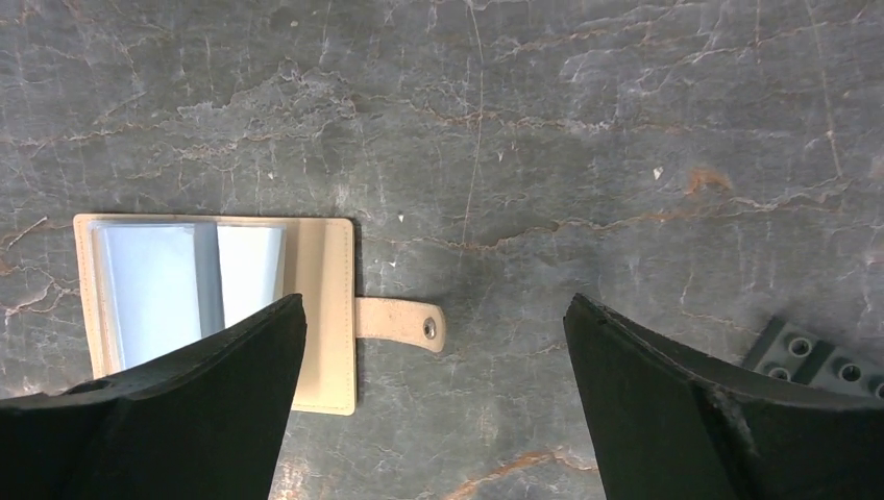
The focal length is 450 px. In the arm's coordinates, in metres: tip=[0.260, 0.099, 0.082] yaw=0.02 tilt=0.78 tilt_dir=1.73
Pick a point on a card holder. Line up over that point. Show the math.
Card holder: pixel (348, 318)
Where the gripper would land: (458, 267)
Gap right in the picture ≈ -0.056 m
Gap up in the picture ≈ -0.026 m
Picture right, in the arm's axes = (cos(yaw), sin(yaw)) = (cos(0.02), sin(0.02)) = (1.000, 0.020)
Picture up, in the arm's axes = (-sin(yaw), cos(yaw)) = (-0.020, 1.000)
Move = gap right × picture right + gap up × picture up = -0.056 × (1.000, 0.020) + (-0.026) × (-0.020, 1.000) = (-0.055, -0.027) m
New position = tip + move = (0.260, 0.099) + (-0.055, -0.027) = (0.205, 0.072) m
Distance to move = √((-0.055)² + (-0.027)²) = 0.061 m
Already lined up (within 0.02 m)? 0.061 ≥ 0.02, so no
